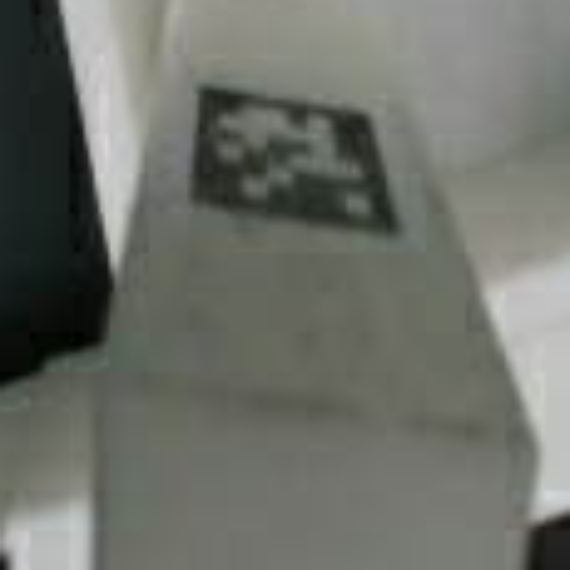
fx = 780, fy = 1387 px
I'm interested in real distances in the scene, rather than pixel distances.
how far is it the spot at pixel (250,374) to the spot at pixel (141,522)
No need to be exact.
=> 0.01 meters
Is the spot at pixel (141,225) in front of the spot at pixel (384,151), as seen from the camera?
=> yes
Please estimate how far the spot at pixel (408,463) lies from the spot at pixel (384,151). No need to be exact.
=> 0.04 meters
Distance, the spot at pixel (463,324) to the spot at pixel (195,498)? No need to be exact.
=> 0.03 meters
How far does the camera sit from the spot at pixel (463,324)? No need to be exact.
=> 0.07 meters
